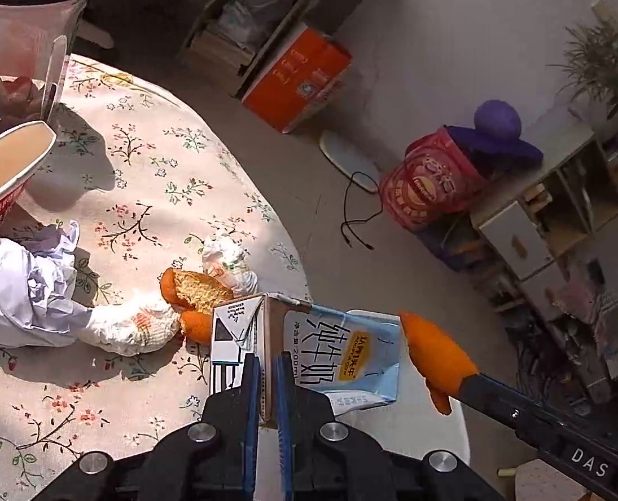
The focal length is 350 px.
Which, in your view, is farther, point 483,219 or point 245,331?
point 483,219

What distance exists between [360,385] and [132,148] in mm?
286

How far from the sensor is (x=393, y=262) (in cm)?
105.1

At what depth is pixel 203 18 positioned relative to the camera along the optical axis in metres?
0.863

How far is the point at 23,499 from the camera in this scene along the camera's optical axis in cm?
10.5

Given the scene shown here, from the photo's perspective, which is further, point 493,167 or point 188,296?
point 493,167

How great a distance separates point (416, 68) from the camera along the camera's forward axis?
1108mm

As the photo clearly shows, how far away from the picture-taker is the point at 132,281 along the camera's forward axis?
231 mm

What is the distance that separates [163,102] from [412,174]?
0.960 m

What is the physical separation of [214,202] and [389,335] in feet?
0.721

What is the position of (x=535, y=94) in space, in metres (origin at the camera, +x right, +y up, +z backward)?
(0.891, 0.617, -1.041)

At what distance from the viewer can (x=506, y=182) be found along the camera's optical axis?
111.6 cm

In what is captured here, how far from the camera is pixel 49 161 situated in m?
0.228

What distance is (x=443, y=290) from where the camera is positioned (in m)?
1.192

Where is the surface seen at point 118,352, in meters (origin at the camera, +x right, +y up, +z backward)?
(-0.115, -0.061, -0.182)

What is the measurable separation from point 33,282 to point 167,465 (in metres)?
0.130

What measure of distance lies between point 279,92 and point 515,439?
1524 mm

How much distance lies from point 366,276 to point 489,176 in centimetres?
62.4

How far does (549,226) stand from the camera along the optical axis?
1211 mm

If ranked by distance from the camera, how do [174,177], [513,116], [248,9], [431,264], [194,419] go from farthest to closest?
[431,264] > [513,116] > [248,9] > [174,177] > [194,419]

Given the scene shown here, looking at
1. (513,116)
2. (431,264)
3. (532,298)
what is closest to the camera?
(513,116)

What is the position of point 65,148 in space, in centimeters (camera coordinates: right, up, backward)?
(-21.3, 9.8, -24.6)

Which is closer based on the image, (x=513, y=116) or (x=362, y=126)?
(x=513, y=116)
